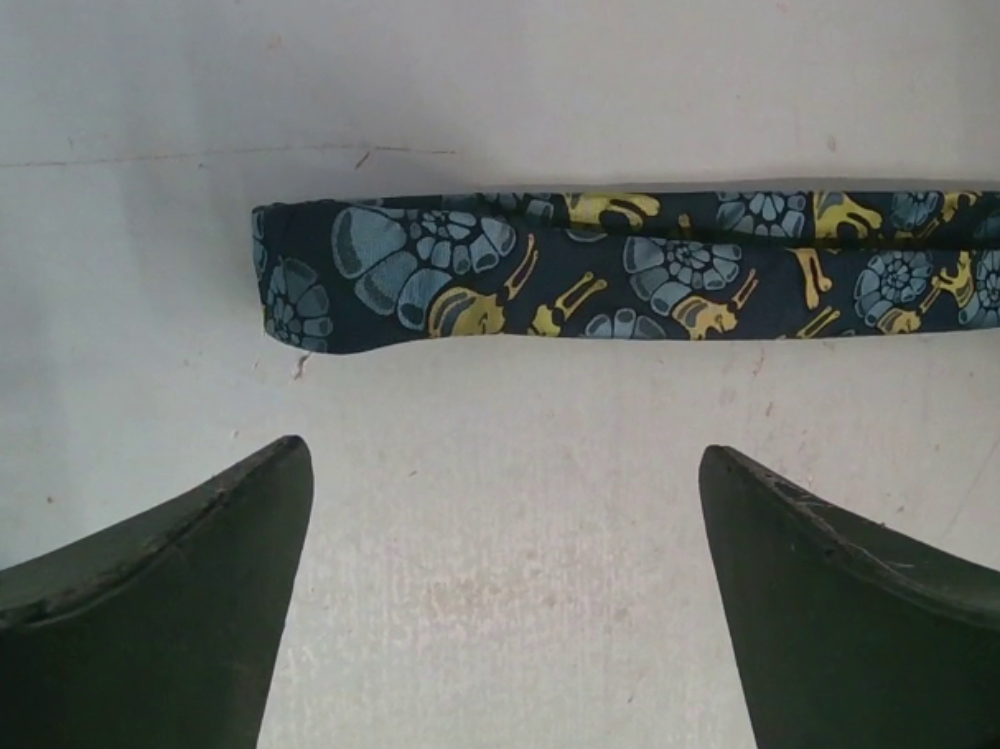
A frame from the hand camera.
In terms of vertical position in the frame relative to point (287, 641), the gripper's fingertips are further up.
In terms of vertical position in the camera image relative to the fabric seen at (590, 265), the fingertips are further down.
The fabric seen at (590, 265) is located 9.6 cm from the end effector's fingertips.
